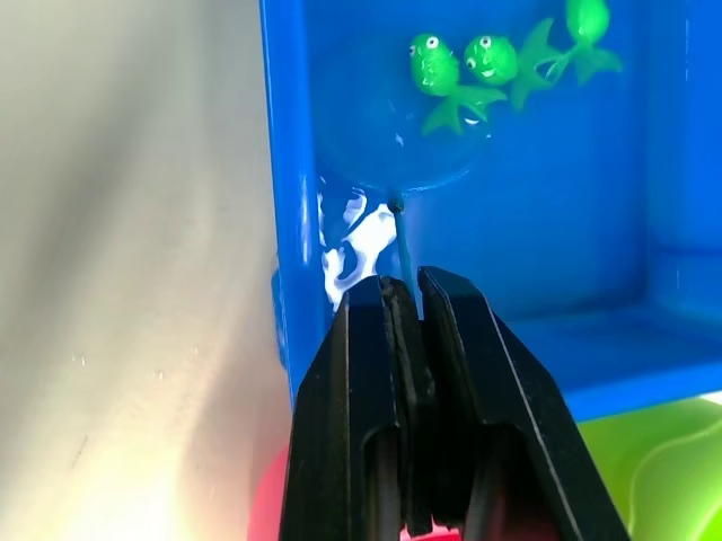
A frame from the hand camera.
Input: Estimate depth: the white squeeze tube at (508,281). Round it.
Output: There isn't a white squeeze tube in this view.
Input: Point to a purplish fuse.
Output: This image doesn't seem to have a purplish fuse in it.
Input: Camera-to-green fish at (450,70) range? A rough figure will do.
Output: Somewhere near 172 millimetres.
